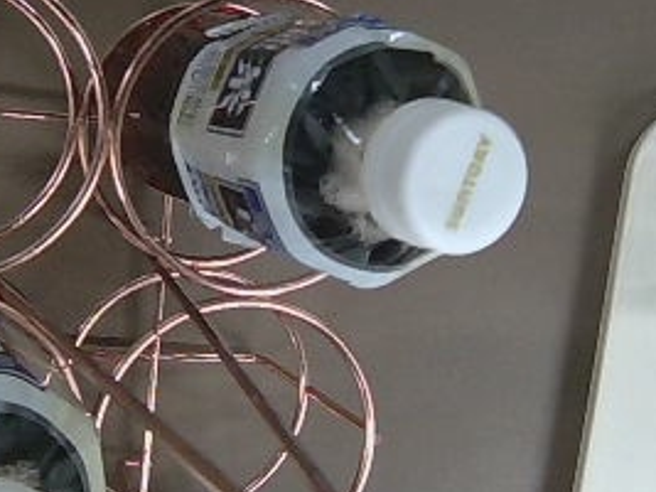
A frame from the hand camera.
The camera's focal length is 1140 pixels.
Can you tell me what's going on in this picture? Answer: A capped plastic bottle of dark drink sits in a coppery wire rack on a brownish surface, with part of another bottle at the lower left and a pale panel at the right.
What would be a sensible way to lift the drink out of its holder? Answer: Grip it gently around its upper body and pull it straight out along the ring so it doesn't snag on the wire.
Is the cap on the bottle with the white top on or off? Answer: The white cap is on the bottle.
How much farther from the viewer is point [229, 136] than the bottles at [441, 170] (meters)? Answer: Roughly 0.052 m.
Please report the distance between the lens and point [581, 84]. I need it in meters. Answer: Roughly 0.480 m.
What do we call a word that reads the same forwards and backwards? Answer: It's called a palindrome.
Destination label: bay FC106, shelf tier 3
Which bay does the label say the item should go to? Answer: It should go to bay FC106.
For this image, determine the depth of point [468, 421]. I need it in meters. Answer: Roughly 0.480 m.
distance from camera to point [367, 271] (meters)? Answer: Roughly 0.282 m.
